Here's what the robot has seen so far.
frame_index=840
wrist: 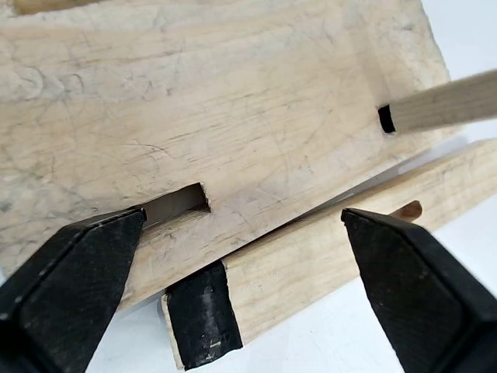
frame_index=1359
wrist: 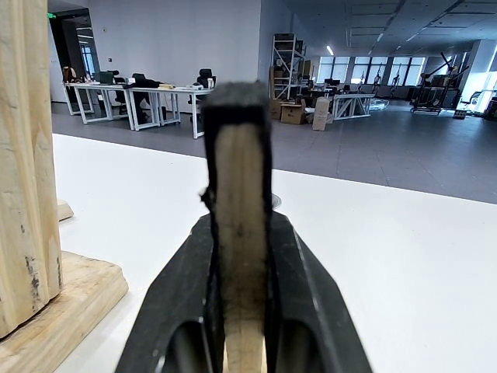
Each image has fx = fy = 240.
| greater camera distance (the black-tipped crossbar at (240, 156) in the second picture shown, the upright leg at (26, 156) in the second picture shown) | upright leg |
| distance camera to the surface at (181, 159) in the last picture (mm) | 369 |
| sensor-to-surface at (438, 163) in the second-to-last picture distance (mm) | 143 |
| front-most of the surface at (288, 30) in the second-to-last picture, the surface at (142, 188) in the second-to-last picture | surface at (142, 188) in the second-to-last picture |
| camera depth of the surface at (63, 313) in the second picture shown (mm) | 118 |
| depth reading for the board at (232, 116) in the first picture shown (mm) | 105 |
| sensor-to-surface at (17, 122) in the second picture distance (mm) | 87 |
